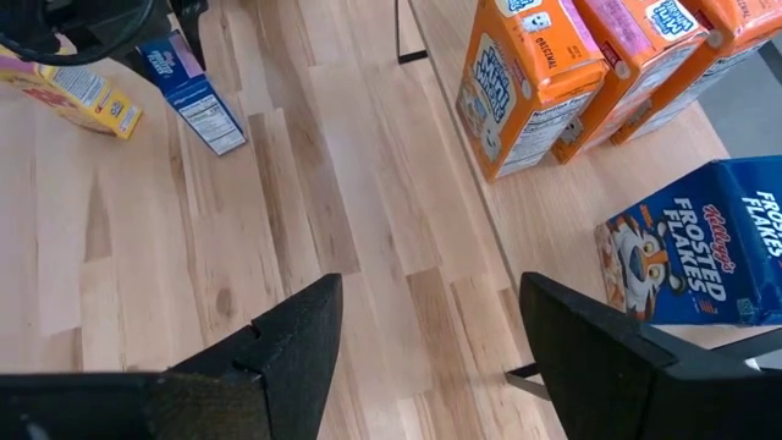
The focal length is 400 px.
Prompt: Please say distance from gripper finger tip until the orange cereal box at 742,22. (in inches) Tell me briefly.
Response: 8.8 inches in a straight line.

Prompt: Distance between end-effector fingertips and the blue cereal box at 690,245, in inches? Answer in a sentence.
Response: That's about 6.4 inches.

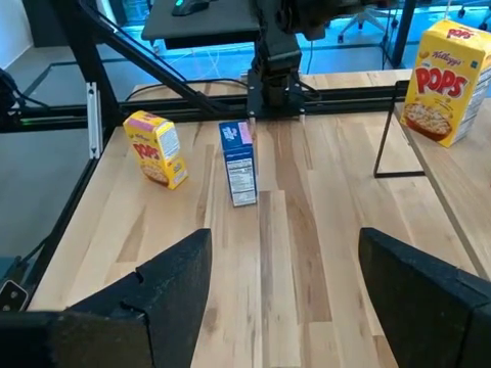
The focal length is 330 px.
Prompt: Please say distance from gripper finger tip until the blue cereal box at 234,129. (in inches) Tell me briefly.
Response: 16.0 inches in a straight line.

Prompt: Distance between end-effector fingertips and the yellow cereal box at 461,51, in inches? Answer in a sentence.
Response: That's about 13.2 inches.

